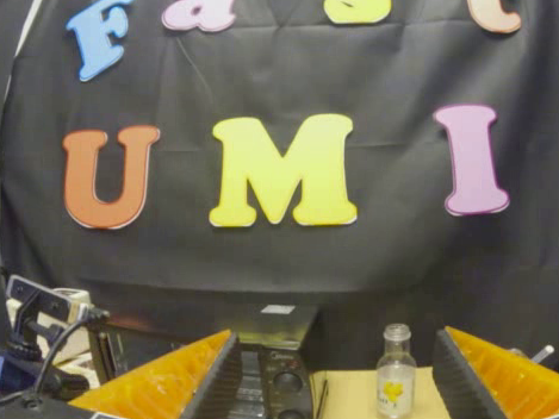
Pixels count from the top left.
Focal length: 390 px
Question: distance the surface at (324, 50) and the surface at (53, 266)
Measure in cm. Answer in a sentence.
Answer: The actual distance between the surface at (324, 50) and the surface at (53, 266) is close to 109.3 cm.

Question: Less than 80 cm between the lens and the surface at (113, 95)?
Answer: No

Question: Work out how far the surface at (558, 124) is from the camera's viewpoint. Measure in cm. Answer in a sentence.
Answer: Relative to the camera, the surface at (558, 124) sits at a depth of 83.4 cm.

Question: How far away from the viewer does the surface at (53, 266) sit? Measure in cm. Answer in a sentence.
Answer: Relative to the camera, the surface at (53, 266) sits at a depth of 102.6 cm.

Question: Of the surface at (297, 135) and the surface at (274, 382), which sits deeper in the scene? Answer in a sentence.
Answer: Measured from the camera, the farther of the surface at (297, 135) and the surface at (274, 382) is the surface at (297, 135).

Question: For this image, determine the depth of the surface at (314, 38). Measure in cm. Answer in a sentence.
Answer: The surface at (314, 38) has a depth from the camera of 100.4 cm.

